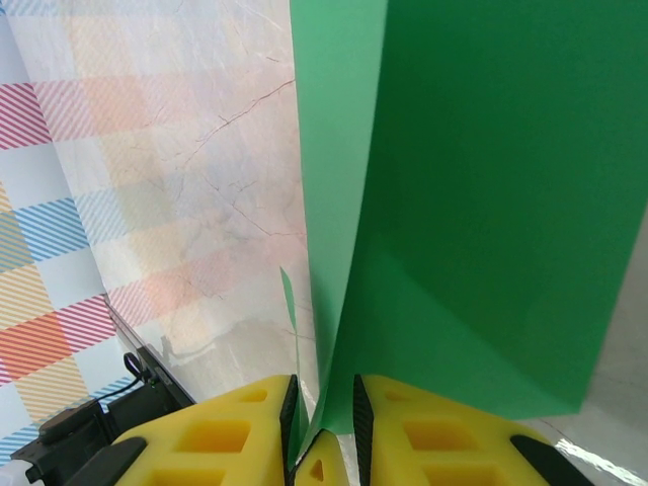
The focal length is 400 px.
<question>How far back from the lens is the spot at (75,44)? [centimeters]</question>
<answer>Looks like 30.9 centimeters.</answer>
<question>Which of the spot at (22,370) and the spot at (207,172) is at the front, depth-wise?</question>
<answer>the spot at (207,172)</answer>
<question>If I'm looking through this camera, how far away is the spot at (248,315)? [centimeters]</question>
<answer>It's 22.1 centimeters away.</answer>
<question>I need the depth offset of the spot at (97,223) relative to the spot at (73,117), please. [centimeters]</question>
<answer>The spot at (97,223) sits 9.0 centimeters further back.</answer>
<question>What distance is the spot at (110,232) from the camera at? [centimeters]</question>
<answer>The spot at (110,232) sits about 44.7 centimeters away.</answer>
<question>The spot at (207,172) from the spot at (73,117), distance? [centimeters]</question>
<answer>~30.0 centimeters</answer>
